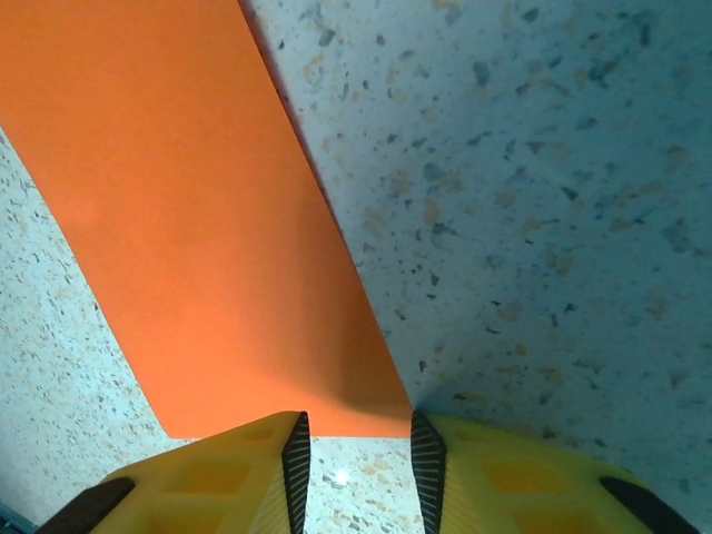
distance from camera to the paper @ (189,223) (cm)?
10.4 cm
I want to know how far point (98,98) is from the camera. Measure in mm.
104 mm
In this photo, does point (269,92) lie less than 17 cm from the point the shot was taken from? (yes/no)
Yes
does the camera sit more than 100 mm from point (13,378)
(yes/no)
Yes
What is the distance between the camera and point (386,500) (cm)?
10.6 cm
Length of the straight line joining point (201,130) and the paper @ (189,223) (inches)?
0.9 in
